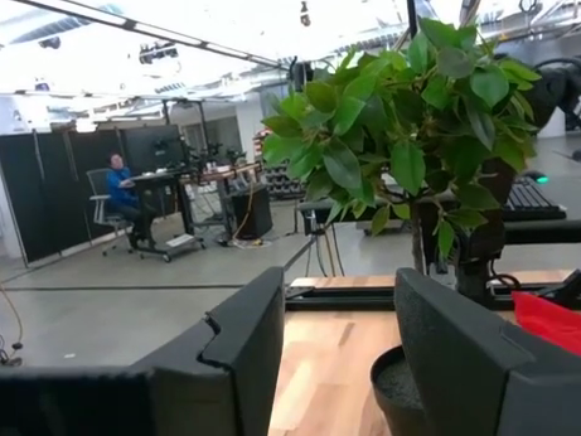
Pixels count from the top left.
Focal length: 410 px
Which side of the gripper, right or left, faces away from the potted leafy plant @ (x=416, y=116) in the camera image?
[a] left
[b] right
a
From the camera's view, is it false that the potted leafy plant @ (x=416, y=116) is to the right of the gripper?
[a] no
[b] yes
a
